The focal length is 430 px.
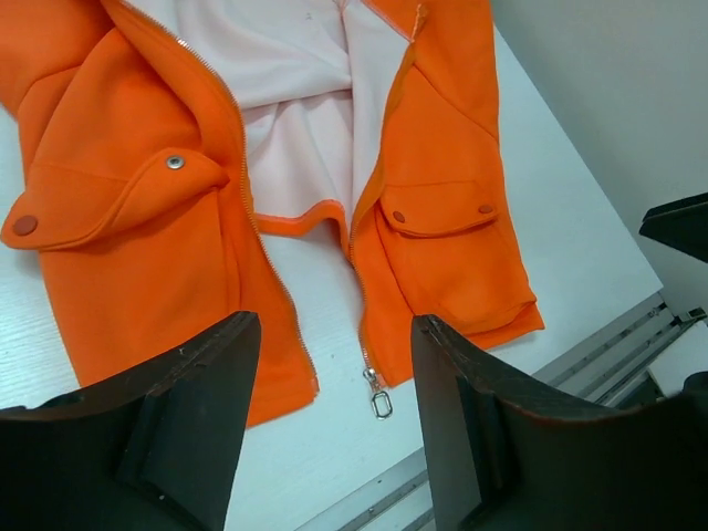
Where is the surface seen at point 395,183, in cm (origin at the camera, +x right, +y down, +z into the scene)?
(5.2, -10.1, 48.8)

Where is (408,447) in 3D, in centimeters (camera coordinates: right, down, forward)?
(5.2, 15.4, 37.9)

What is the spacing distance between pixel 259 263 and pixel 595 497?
0.314 m

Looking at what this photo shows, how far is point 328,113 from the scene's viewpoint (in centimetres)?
48.8

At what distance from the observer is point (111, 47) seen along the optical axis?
352 mm

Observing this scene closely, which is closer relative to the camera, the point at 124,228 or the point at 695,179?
the point at 124,228

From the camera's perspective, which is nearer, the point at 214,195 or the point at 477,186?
the point at 214,195

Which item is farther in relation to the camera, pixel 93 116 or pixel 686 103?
pixel 686 103

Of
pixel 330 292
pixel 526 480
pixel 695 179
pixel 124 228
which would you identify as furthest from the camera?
pixel 695 179

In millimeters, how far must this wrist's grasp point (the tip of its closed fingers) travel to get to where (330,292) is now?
259

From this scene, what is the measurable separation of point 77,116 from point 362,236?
26.1 centimetres

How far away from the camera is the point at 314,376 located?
36.7 centimetres

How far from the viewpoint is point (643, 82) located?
0.660m

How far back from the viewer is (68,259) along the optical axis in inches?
11.59

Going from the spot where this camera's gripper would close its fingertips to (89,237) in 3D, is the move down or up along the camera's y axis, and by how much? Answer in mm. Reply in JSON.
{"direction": "up", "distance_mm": 41}

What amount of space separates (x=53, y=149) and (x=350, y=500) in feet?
1.139

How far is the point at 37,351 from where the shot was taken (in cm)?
29.2

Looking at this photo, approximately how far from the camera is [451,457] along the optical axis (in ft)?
0.331

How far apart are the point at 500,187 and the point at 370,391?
330 millimetres

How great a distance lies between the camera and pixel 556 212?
0.614 m

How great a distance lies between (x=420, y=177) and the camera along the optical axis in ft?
1.674

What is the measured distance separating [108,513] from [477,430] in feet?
0.205

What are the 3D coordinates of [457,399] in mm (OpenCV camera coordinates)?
(24, 28, 96)

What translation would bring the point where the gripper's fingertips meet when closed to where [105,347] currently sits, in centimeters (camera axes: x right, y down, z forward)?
(-15.6, 3.3, 13.4)

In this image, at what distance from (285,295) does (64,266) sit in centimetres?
15.5

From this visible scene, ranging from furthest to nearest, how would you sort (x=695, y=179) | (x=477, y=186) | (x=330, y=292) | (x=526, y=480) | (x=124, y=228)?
(x=695, y=179)
(x=477, y=186)
(x=330, y=292)
(x=124, y=228)
(x=526, y=480)

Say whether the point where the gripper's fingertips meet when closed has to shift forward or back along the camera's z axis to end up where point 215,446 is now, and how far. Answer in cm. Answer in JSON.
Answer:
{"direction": "back", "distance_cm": 4.6}
